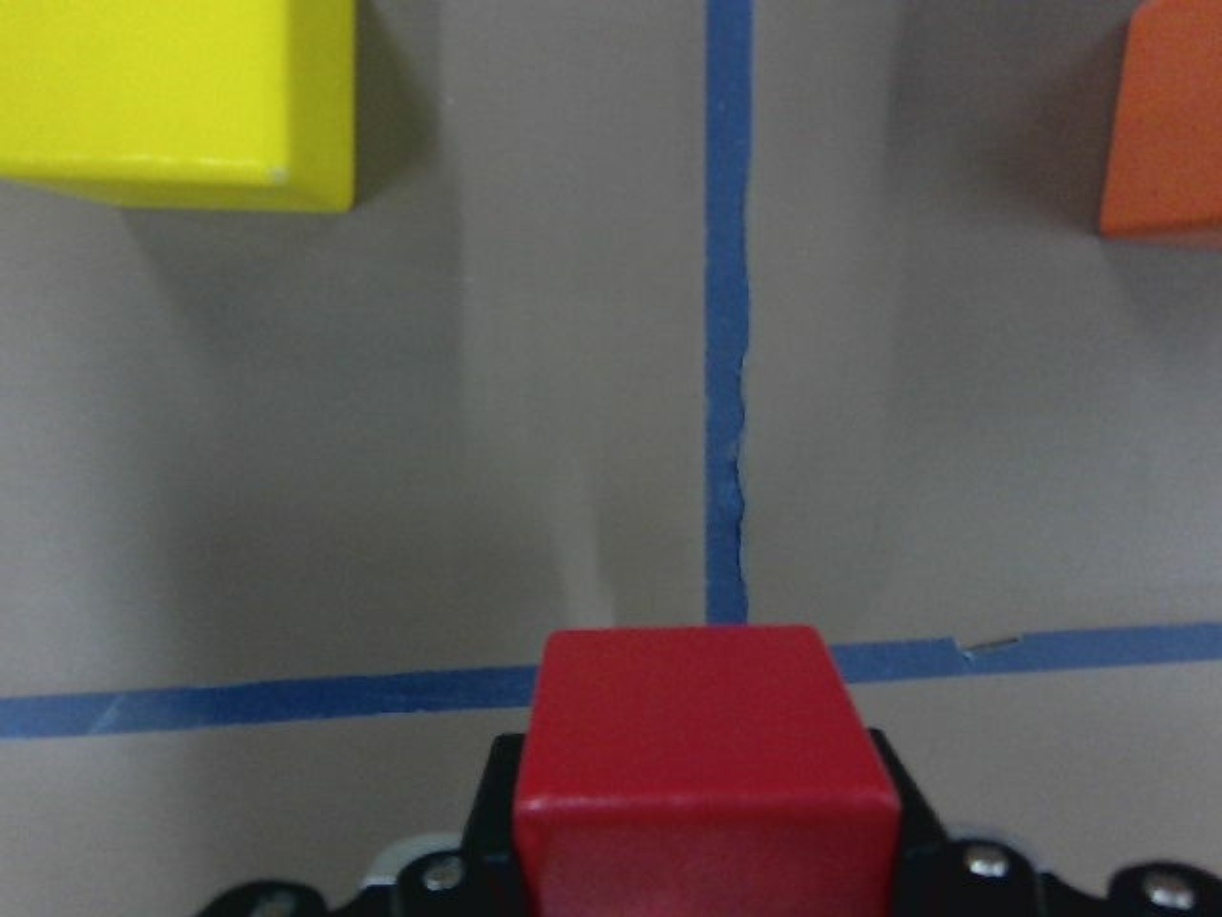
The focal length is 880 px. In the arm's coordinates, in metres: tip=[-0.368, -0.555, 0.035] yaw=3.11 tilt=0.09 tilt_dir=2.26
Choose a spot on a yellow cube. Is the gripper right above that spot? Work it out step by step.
Yellow cube: at (138, 104)
Where the gripper would land: (661, 688)
Gap right in the image ≈ -0.081 m
Gap up in the image ≈ 0.116 m
Image right, in the arm's axes = (cos(yaw), sin(yaw)) = (cos(3.11), sin(3.11)) = (-1.000, 0.032)
Image up, in the arm's axes = (-sin(yaw), cos(yaw)) = (-0.032, -1.000)
Move = gap right × image right + gap up × image up = -0.081 × (-1.000, 0.032) + 0.116 × (-0.032, -1.000) = (0.077, -0.119) m
New position = tip + move = (-0.368, -0.555) + (0.077, -0.119) = (-0.291, -0.674) m
Distance to move = √(0.077² + (-0.119)²) = 0.142 m
Lined up (within 0.02 m)? 0.142 ≥ 0.02, so no
